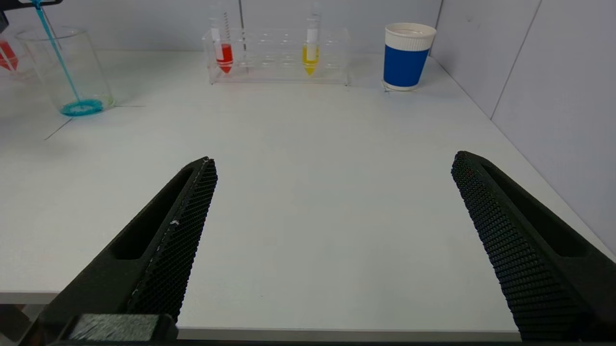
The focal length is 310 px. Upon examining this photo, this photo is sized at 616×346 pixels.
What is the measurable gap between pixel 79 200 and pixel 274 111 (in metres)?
0.259

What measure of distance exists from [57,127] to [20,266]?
0.245 meters

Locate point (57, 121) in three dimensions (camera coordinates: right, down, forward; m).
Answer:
(-0.347, -0.077, 0.426)

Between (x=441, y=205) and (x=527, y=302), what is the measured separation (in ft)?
0.777

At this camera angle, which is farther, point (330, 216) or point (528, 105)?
point (528, 105)

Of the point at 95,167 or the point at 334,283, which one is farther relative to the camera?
the point at 95,167

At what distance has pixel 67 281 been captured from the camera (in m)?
0.234

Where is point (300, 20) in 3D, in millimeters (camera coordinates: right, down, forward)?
(-20, -319, 634)

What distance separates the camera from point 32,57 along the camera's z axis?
1.261ft

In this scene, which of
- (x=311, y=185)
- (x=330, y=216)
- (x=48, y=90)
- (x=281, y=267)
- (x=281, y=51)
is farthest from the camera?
(x=281, y=51)

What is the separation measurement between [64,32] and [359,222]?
1.580 ft

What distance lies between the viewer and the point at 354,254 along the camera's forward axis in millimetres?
258

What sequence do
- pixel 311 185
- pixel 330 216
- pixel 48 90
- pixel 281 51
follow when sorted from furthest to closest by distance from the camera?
pixel 281 51 → pixel 48 90 → pixel 311 185 → pixel 330 216

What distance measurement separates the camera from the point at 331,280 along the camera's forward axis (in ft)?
0.784

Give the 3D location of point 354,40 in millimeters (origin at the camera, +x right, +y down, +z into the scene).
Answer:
(93, -289, 658)

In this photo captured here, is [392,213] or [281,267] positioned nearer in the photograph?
[281,267]

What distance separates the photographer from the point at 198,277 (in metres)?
0.240

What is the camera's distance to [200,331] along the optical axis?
0.210 meters

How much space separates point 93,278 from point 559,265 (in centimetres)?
10.7

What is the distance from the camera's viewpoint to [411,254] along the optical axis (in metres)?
0.259

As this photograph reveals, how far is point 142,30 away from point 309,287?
0.665m

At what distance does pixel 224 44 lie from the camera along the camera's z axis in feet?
1.664

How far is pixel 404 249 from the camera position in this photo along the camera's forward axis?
262mm
